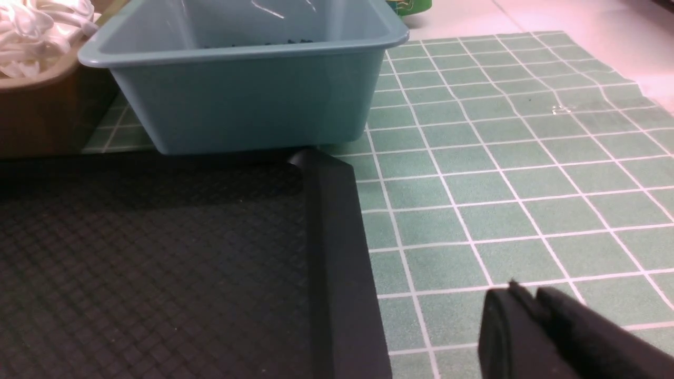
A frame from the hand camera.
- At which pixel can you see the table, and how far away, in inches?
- (500, 173), 15.2 inches
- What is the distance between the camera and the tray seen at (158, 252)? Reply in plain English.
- Maybe 12.5 inches.
